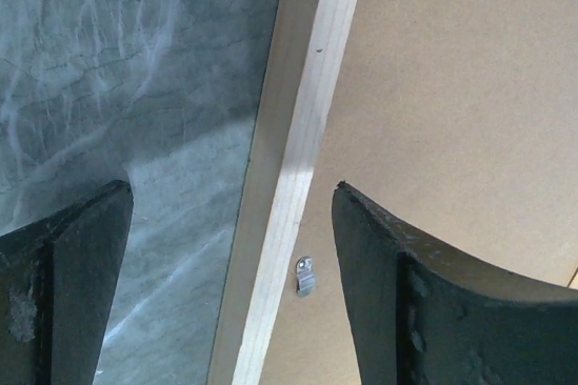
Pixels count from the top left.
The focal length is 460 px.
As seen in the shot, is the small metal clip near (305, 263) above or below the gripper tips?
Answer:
below
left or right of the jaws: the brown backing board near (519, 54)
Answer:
right
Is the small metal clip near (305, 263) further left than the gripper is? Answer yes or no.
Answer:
no
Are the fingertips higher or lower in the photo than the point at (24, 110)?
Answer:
lower
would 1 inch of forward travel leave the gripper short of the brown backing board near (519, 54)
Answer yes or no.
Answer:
yes
